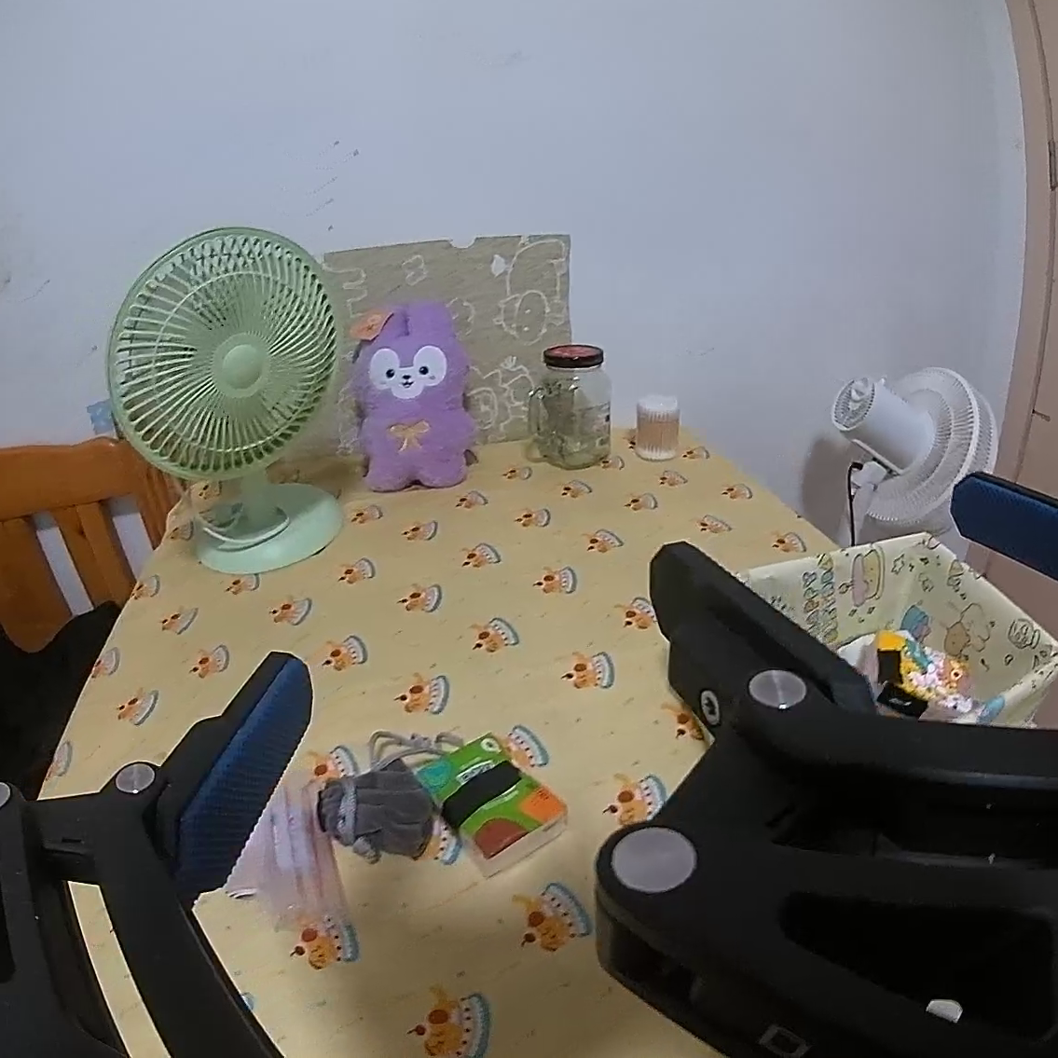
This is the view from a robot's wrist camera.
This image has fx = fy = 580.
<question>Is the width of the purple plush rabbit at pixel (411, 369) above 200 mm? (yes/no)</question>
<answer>No.</answer>
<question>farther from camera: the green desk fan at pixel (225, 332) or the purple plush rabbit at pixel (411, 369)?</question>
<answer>purple plush rabbit</answer>
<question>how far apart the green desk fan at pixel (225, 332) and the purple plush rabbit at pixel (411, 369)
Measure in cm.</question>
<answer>26.7</answer>
